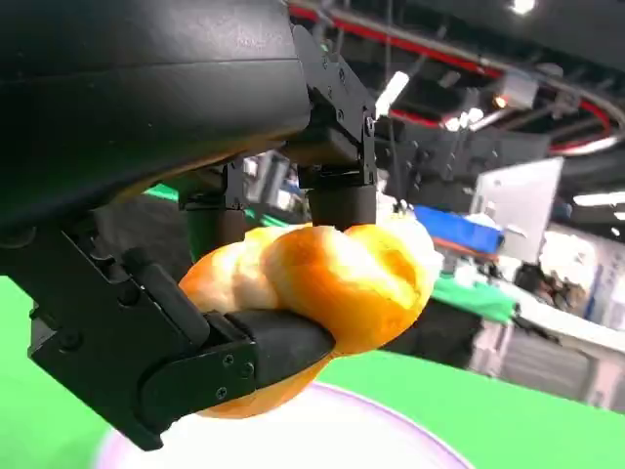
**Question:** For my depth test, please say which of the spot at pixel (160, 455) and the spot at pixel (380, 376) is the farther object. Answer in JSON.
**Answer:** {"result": "spot at pixel (380, 376)"}

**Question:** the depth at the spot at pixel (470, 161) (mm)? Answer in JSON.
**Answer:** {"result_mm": 2164}

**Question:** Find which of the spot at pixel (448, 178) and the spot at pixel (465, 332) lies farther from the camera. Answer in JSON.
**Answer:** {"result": "spot at pixel (448, 178)"}

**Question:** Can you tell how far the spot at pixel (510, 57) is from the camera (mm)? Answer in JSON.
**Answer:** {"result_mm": 3919}

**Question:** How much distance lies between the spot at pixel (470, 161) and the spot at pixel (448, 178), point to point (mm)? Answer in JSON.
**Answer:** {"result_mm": 146}

